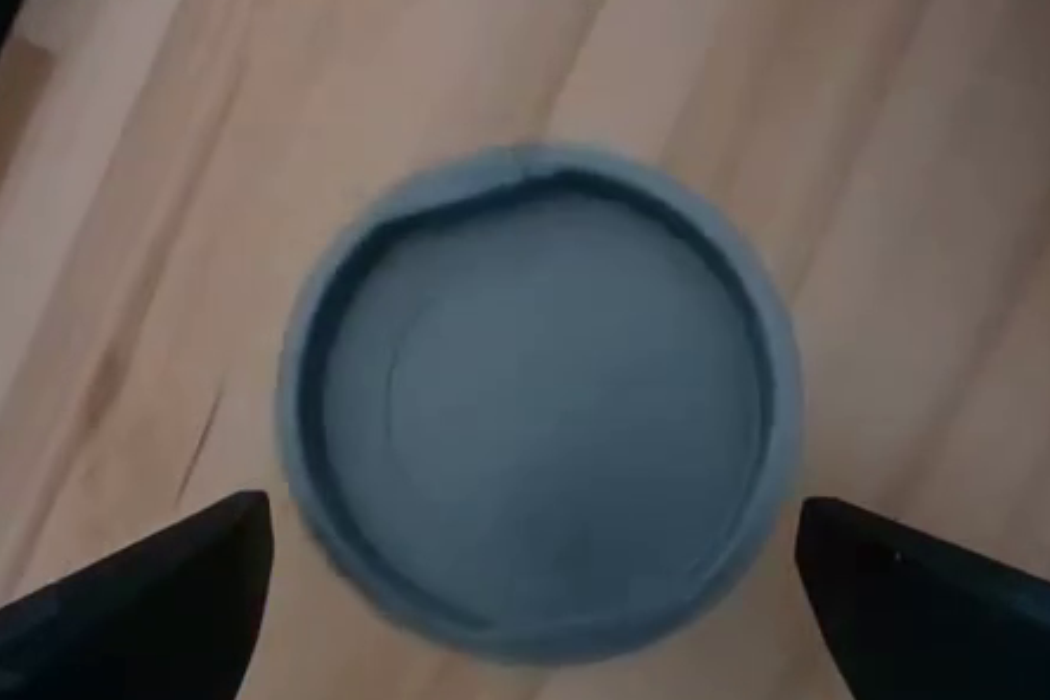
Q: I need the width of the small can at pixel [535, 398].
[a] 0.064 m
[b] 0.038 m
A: a
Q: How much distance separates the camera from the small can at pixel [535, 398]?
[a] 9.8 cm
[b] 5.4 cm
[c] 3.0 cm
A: a
